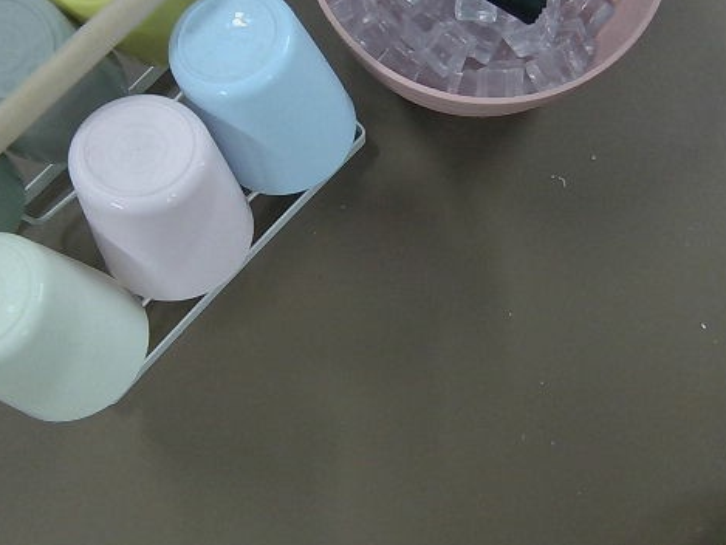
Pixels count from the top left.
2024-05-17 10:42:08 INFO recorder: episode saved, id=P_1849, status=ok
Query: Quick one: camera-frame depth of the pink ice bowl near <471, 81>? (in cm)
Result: 40.6
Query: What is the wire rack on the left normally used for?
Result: Holding or drying cups
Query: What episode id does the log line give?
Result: The log line gives the episode id P_1849.
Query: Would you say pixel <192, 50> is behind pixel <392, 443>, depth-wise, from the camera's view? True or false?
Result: False.
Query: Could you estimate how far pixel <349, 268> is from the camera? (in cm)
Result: 44.8
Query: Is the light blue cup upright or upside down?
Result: Upside down
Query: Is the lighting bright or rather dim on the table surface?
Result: The lighting on the table surface is rather dim.
